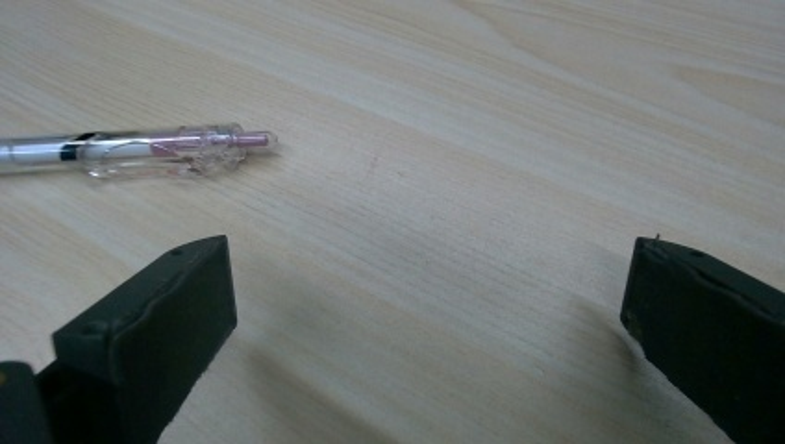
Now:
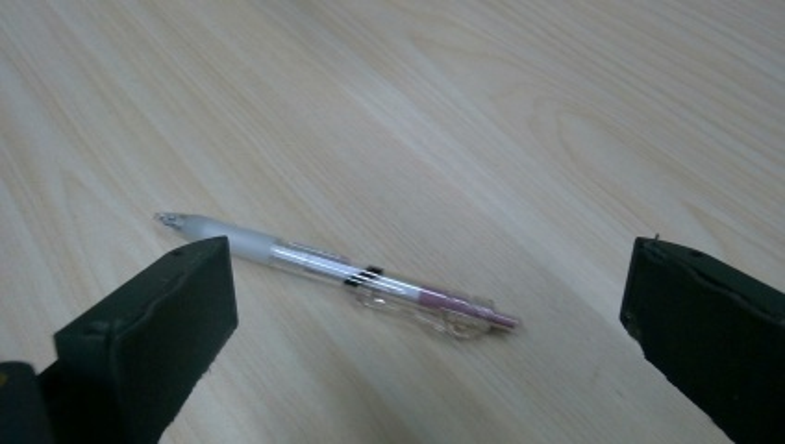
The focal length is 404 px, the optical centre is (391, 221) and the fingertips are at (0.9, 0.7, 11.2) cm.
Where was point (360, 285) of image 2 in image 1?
[82, 159]
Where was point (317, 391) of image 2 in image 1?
[45, 282]
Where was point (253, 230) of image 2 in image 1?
out of view
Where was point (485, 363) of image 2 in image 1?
[248, 192]
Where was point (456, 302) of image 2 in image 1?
[189, 140]
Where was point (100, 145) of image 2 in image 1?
out of view
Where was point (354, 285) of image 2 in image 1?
[78, 162]
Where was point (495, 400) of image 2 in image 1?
[261, 223]
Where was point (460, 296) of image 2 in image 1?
[194, 132]
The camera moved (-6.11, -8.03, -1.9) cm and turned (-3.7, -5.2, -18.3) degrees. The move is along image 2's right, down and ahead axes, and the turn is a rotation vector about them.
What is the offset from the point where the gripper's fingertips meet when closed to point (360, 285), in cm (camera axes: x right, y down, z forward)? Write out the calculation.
Same point in image 1: (82, 159)
Lens distortion: small
Without the rotation = (82, 159) rotated by (3.7, 5.2, 18.3) degrees = (168, 52)
Parallax in y = 52 − 285 = -233 px
Pixels from centre = 52 − 221 = -169 px
Depth = (focal length × move down − pixels from centre × move ahead) ÷ parallax = (404 × (-8.03) − (-169) × (-1.9)) ÷ (-233) = (-3244.12 − 321.1) ÷ (-233) = -3565.22 ÷ (-233) = 15.3 cm
Right of the camera = (x − centre x) × depth ÷ focal length = (360 − 391) × 15.3 ÷ 404 = -1.2 cm
Down from the camera = (y − centre y) × depth ÷ focal length = (285 − 221) × 15.3 ÷ 404 = 2.4 cm
Offset = (right, down, depth) − fingertips = (-1.2, 2.4, 15.3) − (0.9, 0.7, 11.2) = (-2.1, 1.7, 4.1) cm
Would the fingertips close on that exact spot? no
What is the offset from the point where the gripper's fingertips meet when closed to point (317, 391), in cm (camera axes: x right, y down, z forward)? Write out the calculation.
Same point in image 1: (45, 282)
Lens distortion: small
Without the rotation = (45, 282) rotated by (3.7, 5.2, 18.3) degrees = (106, 154)
Parallax in y = 154 − 391 = -237 px
Pixels from centre = 154 − 221 = -67 px
Depth = (focal length × move down − pixels from centre × move ahead) ÷ parallax = (404 × (-8.03) − (-67) × (-1.9)) ÷ (-237) = (-3244.12 − 127.3) ÷ (-237) = -3371.42 ÷ (-237) = 14.2 cm
Right of the camera = (x − centre x) × depth ÷ focal length = (317 − 391) × 14.2 ÷ 404 = -2.6 cm
Down from the camera = (y − centre y) × depth ÷ focal length = (391 − 221) × 14.2 ÷ 404 = 6.0 cm
Offset = (right, down, depth) − fingertips = (-2.6, 6.0, 14.2) − (0.9, 0.7, 11.2) = (-3.5, 5.3, 3.0) cm
Would the fingertips close on that exact spot? no
